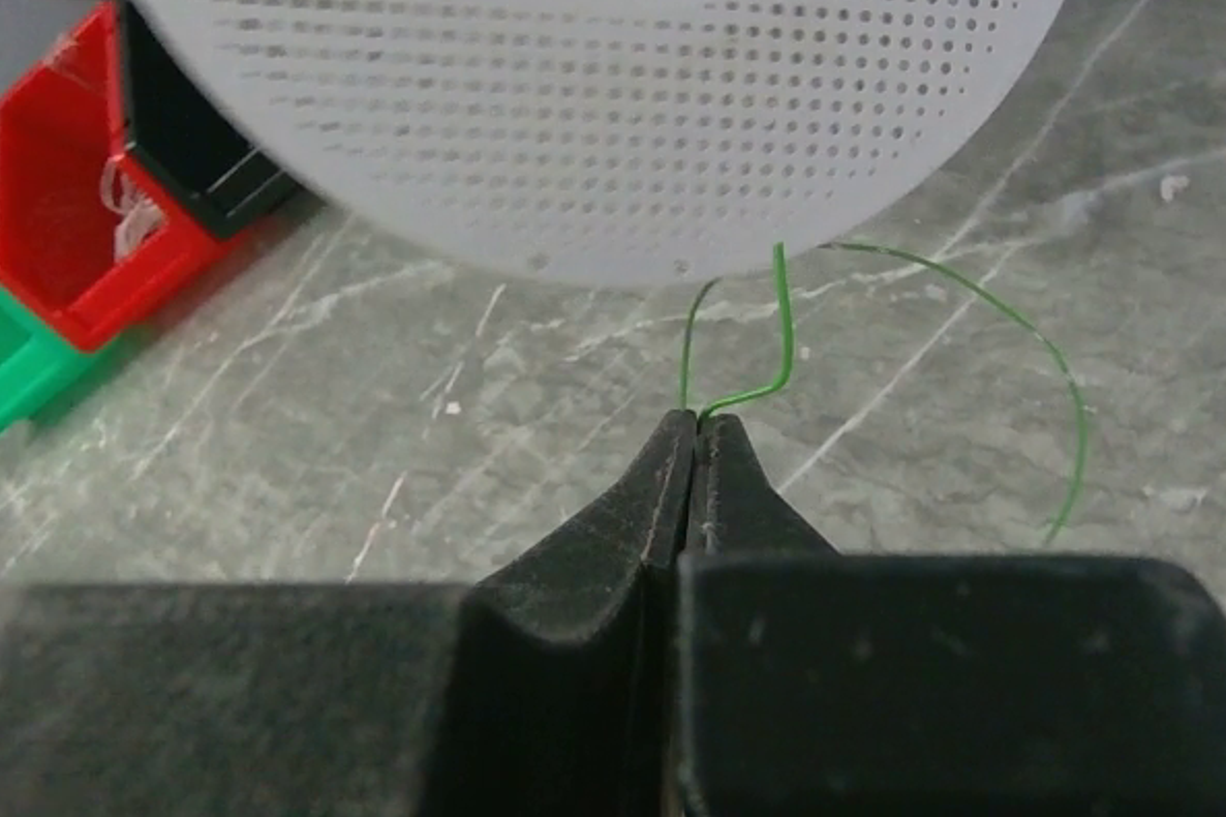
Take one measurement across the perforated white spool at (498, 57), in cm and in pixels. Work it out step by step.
Physical span ≈ 16.6 cm
Endpoints: (178, 57), (1030, 57)
Apparent span = 1030 - 178 = 852 px
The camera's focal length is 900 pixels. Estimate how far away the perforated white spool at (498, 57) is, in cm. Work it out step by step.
Distance = focal length * physical span / apparent span = 900 * 16.6 / 852 = 17.5 cm
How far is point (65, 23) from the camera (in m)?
0.682
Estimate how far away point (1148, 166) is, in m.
0.308
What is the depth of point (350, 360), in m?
0.464
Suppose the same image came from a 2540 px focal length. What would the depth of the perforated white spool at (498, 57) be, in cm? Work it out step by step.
Distance = focal length * physical span / apparent span = 2540 * 16.6 / 852 = 49.5 cm
